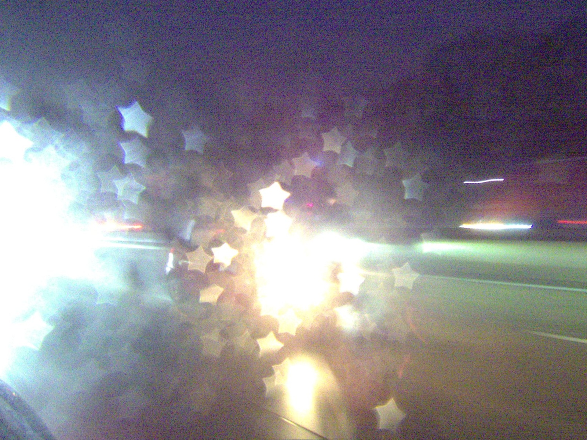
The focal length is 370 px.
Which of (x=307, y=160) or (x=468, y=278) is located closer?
(x=468, y=278)

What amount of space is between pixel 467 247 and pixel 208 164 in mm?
72888

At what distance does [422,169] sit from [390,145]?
15081 mm

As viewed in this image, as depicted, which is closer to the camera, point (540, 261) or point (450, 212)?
point (540, 261)

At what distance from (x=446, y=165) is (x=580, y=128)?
50.6ft

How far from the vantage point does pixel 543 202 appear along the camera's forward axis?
62.5 feet

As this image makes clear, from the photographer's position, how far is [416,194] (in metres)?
41.9

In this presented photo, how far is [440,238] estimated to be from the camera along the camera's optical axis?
427 inches

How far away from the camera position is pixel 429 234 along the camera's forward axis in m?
12.6

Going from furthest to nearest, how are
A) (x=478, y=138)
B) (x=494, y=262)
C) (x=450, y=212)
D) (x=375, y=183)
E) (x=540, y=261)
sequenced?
1. (x=478, y=138)
2. (x=375, y=183)
3. (x=450, y=212)
4. (x=494, y=262)
5. (x=540, y=261)

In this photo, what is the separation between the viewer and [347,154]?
5992cm

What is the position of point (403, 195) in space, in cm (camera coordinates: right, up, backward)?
(1340, 290, -4434)

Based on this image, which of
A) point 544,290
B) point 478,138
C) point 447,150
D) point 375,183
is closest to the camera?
point 544,290

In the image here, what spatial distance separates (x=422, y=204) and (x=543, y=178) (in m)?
23.8

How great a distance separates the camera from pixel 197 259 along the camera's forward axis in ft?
21.6

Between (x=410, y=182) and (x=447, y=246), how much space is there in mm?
35174

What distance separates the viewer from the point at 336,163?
222 feet

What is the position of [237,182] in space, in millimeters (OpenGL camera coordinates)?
(-11409, 7424, -74920)

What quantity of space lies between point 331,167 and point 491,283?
50534mm

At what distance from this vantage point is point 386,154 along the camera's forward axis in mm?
60069

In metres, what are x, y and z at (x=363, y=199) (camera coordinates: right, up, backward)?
(8.57, 2.43, -44.68)

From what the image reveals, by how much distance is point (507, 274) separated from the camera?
9450 mm

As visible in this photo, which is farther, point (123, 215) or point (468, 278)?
point (123, 215)
